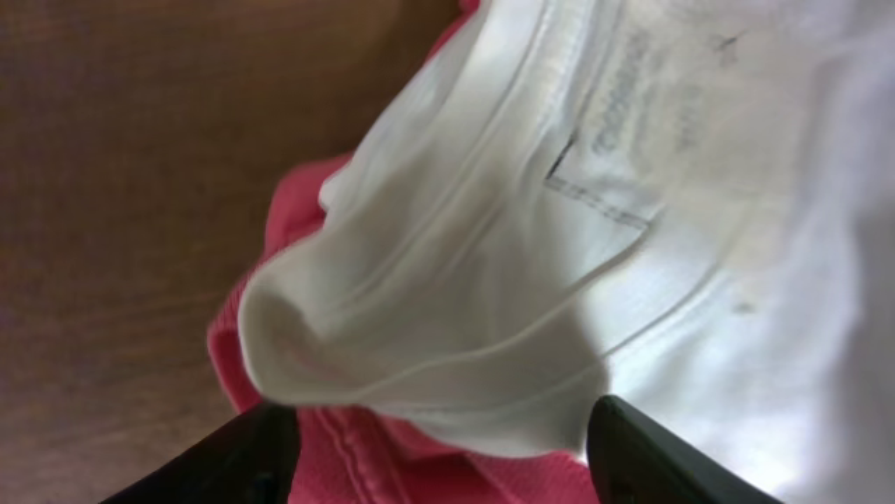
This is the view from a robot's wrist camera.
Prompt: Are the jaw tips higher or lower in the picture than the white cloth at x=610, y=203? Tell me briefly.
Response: In the picture, the jaw tips appear lower than the white cloth at x=610, y=203.

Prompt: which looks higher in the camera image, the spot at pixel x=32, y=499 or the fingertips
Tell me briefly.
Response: The fingertips are higher in the camera image.

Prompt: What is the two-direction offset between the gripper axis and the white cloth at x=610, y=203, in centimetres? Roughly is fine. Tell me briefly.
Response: It's 3cm to the right and 4cm up.

